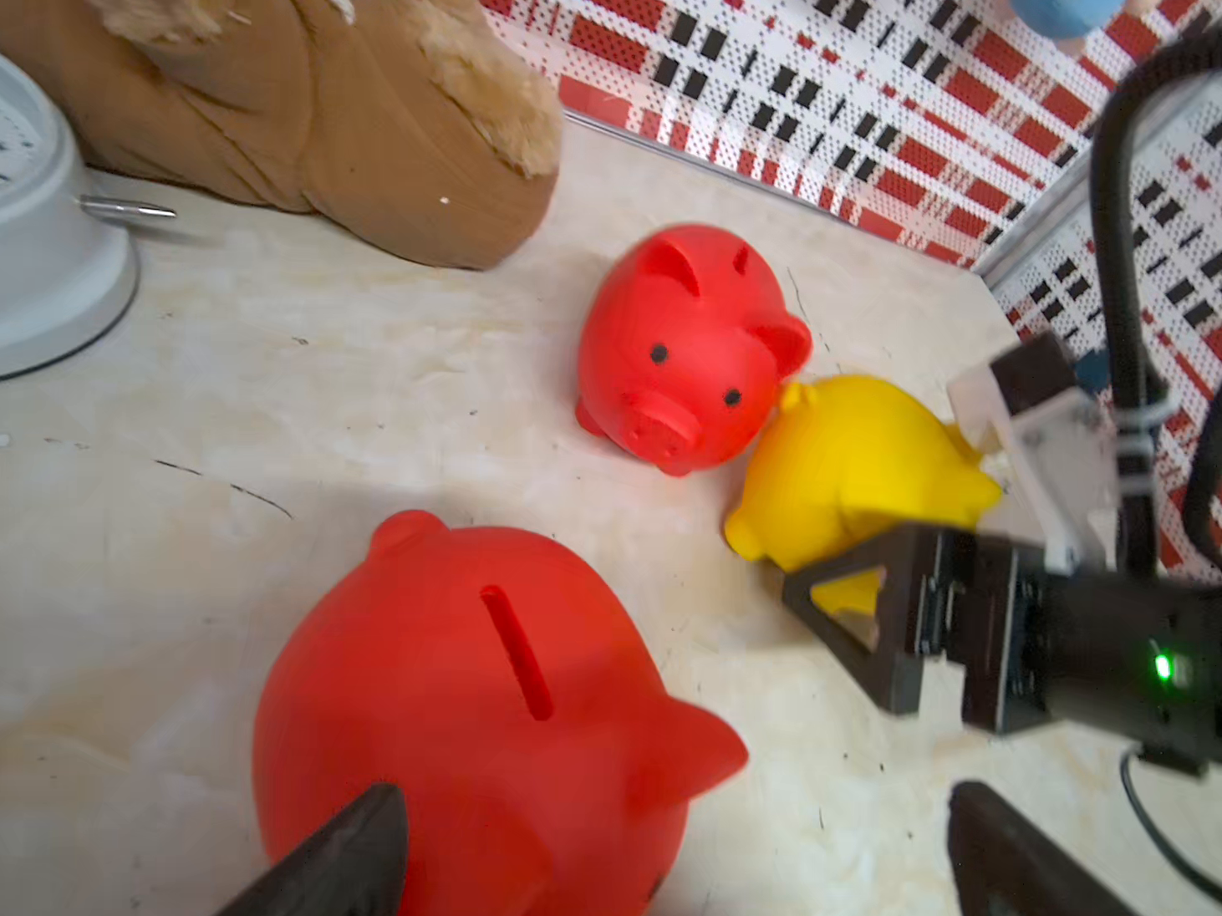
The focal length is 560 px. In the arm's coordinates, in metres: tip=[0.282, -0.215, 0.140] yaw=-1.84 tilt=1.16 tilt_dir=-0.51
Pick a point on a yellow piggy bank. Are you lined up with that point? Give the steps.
Yellow piggy bank: pixel (853, 460)
Spot straight below the gripper: (489, 877)
Offset right in the picture ≈ 0.121 m
Offset up in the picture ≈ 0.152 m
Picture right, in the arm's axes = (cos(yaw), sin(yaw)) = (cos(-1.84), sin(-1.84)) = (-0.266, -0.964)
Picture up, in the arm's axes = (-sin(yaw), cos(yaw)) = (0.964, -0.266)
Move = offset right * picture right + offset up * picture up = 0.121 * (-0.266, -0.964) + 0.152 * (0.964, -0.266) = (0.114, -0.157) m
New position = tip + move = (0.282, -0.215) + (0.114, -0.157) = (0.396, -0.372) m
Distance to move = sqrt(0.114^2 + (-0.157)^2) = 0.194 m
Lined up (within 0.02 m)? 0.194 >= 0.02, so no
